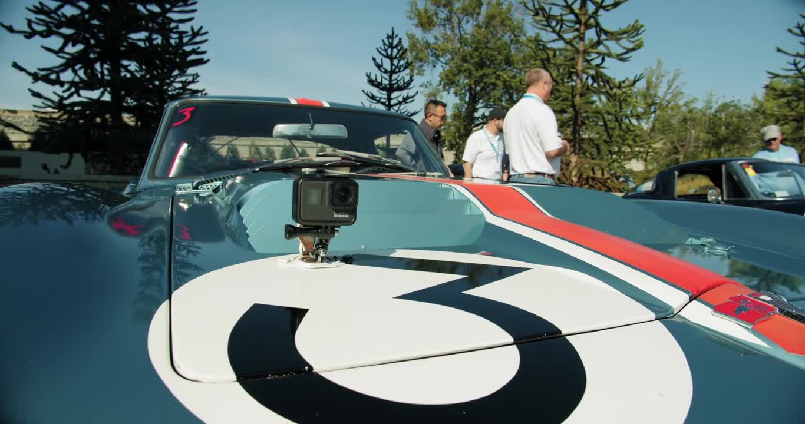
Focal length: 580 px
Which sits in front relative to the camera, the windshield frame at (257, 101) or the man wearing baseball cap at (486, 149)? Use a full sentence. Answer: Looking at the windshield frame at (257, 101) and the man wearing baseball cap at (486, 149), the camera sits closer to the windshield frame.
